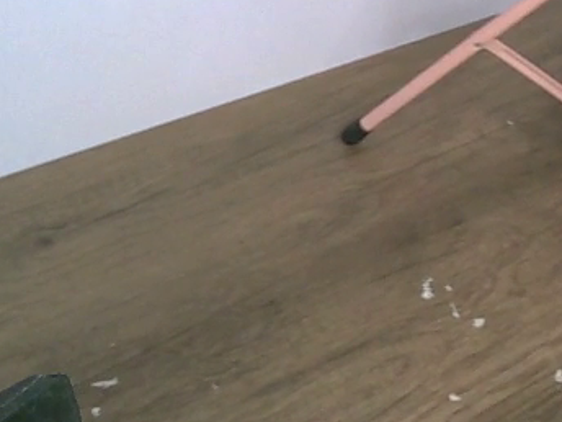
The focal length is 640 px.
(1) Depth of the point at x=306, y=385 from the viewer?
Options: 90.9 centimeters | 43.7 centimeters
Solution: 43.7 centimeters
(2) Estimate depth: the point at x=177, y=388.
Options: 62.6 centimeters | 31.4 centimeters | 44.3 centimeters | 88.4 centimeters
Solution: 44.3 centimeters
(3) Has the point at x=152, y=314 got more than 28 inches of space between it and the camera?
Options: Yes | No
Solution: No
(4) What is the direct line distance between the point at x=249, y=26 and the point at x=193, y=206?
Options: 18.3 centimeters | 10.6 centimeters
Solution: 18.3 centimeters
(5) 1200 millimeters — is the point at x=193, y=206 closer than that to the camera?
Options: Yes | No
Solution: Yes
